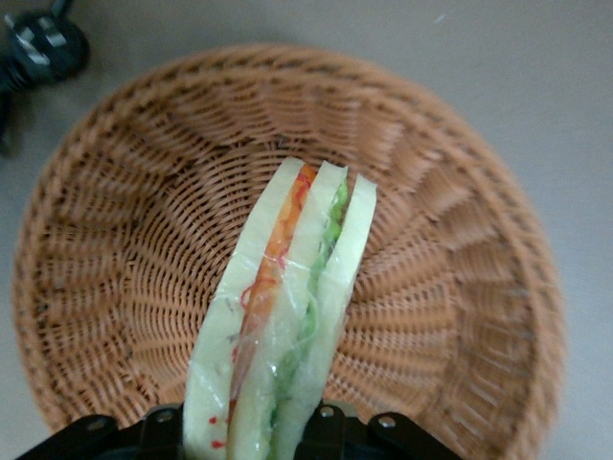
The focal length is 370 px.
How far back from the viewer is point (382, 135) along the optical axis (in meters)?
0.19

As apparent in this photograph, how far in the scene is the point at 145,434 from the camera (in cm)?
10.2

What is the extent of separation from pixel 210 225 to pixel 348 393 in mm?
136

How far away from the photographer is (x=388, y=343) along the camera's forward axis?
225 millimetres

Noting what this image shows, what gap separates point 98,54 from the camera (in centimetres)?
24.0

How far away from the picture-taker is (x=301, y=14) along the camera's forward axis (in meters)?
0.22

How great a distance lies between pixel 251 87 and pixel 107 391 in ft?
0.67

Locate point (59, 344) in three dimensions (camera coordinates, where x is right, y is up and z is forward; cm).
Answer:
(-14.9, -6.6, 22.1)

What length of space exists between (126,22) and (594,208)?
0.30 meters

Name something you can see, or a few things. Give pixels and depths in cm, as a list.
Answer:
- sandwich [287,316]: 14.1 cm

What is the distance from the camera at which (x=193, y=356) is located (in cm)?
12.8

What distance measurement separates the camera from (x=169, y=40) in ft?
0.76

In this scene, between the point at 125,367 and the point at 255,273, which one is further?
the point at 125,367

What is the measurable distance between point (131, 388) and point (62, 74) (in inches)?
8.05

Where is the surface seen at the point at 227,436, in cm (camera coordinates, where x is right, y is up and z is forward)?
(-2.6, -6.5, 11.8)

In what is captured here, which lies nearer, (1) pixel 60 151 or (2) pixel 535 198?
(1) pixel 60 151

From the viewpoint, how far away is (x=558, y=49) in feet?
0.66

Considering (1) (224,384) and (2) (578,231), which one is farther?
(2) (578,231)
